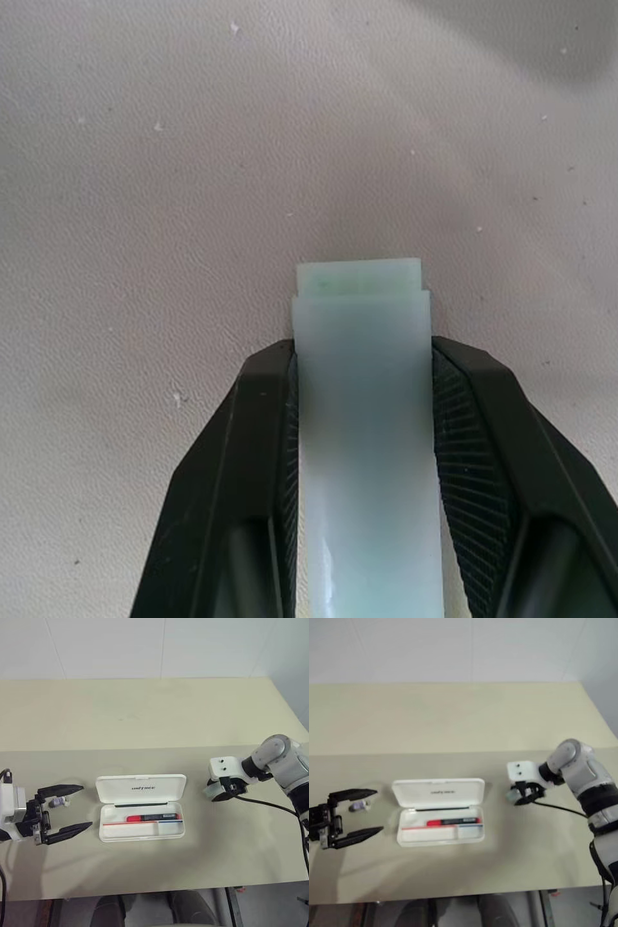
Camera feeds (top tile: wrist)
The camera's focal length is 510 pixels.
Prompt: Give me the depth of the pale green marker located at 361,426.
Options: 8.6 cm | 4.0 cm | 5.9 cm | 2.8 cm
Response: 8.6 cm

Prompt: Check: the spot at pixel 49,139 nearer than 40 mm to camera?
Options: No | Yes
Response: No

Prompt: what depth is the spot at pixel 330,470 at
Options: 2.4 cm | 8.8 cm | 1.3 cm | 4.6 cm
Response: 8.8 cm

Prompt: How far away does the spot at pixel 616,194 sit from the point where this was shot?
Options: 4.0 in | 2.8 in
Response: 4.0 in

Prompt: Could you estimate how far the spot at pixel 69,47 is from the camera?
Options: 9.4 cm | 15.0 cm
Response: 9.4 cm

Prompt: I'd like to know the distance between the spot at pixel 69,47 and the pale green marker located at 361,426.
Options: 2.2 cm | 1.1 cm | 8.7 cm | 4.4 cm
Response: 8.7 cm

